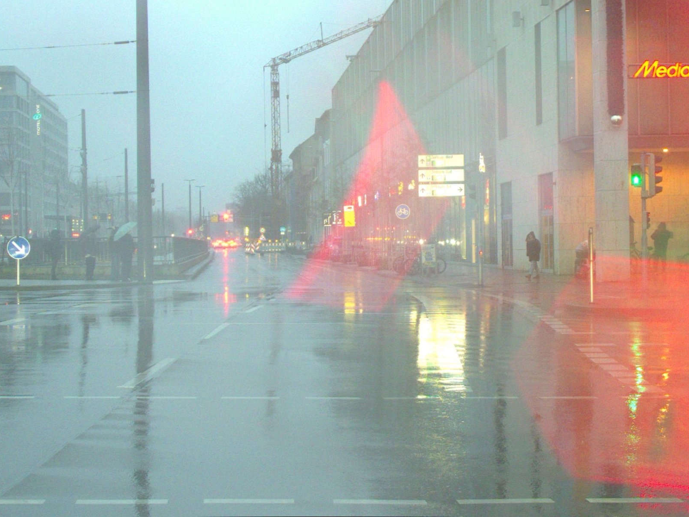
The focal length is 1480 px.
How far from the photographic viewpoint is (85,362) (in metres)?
39.4

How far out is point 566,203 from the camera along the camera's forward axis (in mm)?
56379

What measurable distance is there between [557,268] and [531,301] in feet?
10.8

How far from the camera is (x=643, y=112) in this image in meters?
48.6

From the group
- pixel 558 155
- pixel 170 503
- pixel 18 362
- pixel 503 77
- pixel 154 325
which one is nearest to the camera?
pixel 170 503

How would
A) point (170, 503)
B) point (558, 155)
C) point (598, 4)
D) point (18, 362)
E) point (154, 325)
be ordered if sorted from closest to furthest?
point (170, 503) → point (18, 362) → point (154, 325) → point (598, 4) → point (558, 155)

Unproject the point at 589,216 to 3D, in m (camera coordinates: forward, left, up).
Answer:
(51.06, -8.44, 1.42)

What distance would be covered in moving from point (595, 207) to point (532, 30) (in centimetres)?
940

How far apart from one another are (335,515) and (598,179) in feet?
145

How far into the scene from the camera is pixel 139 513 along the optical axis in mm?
7695

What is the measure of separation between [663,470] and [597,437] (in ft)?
154

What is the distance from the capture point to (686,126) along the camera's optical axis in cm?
4849

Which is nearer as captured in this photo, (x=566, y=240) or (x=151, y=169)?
(x=151, y=169)

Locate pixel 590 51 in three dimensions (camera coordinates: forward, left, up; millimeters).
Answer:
(48420, -8030, 6716)

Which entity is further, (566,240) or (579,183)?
(566,240)

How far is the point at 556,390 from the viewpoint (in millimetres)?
56294

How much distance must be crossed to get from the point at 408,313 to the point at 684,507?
53451 millimetres

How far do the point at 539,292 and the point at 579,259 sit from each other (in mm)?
5949

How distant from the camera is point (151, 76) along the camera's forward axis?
150 feet

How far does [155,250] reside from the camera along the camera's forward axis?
4563 centimetres

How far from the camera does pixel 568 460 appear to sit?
55.8 metres

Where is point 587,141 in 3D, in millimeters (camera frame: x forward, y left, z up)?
(50862, -8334, 3980)

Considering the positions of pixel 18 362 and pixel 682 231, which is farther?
pixel 682 231
